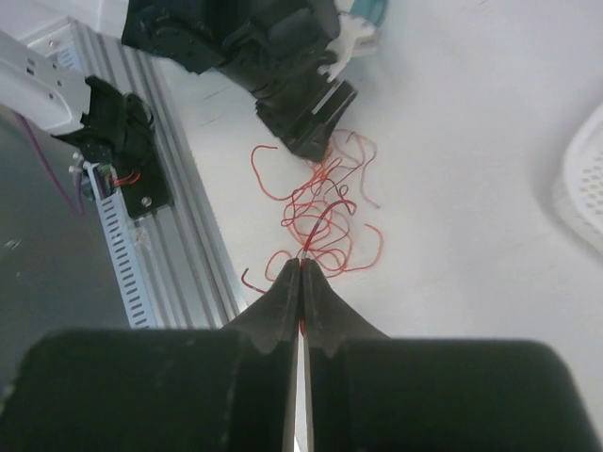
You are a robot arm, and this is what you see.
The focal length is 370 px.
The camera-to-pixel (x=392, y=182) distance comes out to 49 centimeters.
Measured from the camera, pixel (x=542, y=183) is 46 centimeters away.
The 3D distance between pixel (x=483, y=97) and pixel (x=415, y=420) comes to 56 centimeters.
